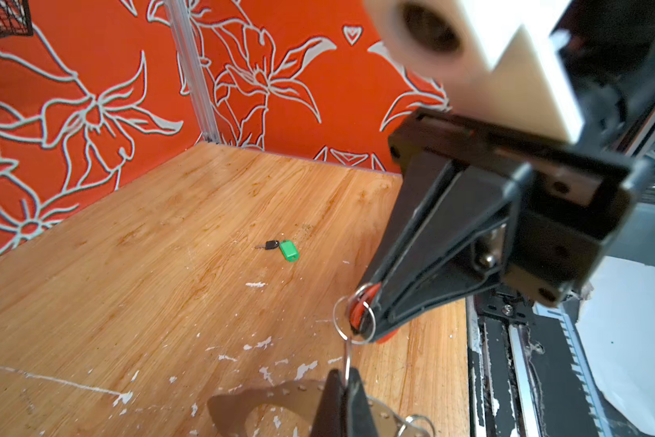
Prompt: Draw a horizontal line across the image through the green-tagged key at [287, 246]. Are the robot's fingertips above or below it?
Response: Below.

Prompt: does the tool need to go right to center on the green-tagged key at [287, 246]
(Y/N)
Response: N.

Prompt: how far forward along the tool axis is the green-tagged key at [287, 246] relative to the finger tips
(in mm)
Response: Approx. 330 mm.

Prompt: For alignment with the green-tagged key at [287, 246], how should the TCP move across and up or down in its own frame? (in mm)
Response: Left: 90 mm and down: 137 mm.

